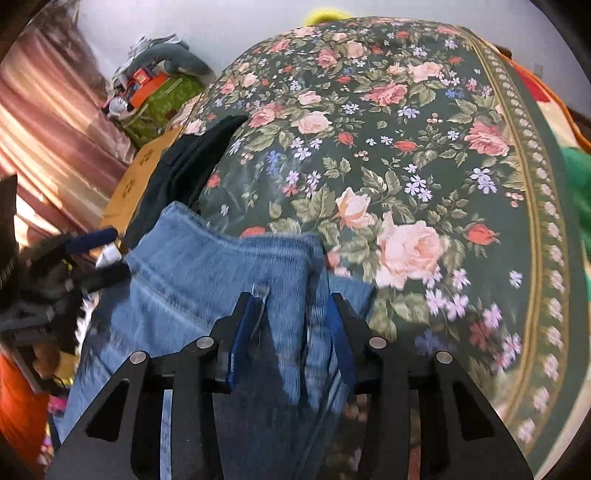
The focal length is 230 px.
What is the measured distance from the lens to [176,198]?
223mm

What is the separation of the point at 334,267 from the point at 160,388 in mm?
135

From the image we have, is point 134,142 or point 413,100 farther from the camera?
point 134,142

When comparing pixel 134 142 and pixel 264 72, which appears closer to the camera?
pixel 264 72

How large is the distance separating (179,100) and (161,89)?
0.158 meters

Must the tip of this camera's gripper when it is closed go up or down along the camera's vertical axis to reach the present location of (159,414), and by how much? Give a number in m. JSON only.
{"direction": "down", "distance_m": 0.022}

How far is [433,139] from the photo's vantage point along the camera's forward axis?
0.588ft

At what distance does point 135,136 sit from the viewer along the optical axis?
1.310 meters

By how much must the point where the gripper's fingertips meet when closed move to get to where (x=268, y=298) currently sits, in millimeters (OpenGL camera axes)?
(-13, 7, 6)

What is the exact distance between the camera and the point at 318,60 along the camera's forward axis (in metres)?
0.361

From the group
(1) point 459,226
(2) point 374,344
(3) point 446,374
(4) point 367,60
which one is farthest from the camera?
(4) point 367,60

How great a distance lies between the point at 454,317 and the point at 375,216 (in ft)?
0.317

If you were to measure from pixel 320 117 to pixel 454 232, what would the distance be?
0.638ft

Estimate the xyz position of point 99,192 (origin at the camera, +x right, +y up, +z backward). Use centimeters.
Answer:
(-137.1, 38.0, -116.4)

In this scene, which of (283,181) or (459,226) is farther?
(283,181)

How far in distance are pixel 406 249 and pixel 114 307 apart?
0.742 feet

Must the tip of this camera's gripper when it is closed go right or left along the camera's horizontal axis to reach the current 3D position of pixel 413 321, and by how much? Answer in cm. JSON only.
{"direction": "right", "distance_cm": 7.2}

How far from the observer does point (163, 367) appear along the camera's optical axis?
6.6 cm

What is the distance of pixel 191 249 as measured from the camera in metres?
0.156

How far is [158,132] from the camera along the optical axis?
127.4 cm

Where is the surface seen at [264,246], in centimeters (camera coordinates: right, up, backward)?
(-1.7, 0.0, -14.5)

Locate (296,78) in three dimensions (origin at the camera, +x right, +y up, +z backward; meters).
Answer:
(0.012, 0.346, -0.381)

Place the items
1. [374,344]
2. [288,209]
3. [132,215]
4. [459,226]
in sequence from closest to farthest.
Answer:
[374,344] → [459,226] → [288,209] → [132,215]

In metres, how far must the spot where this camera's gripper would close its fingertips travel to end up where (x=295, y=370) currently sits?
0.038

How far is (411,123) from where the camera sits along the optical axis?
0.667ft

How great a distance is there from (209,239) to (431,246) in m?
0.160

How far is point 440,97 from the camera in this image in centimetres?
18.8
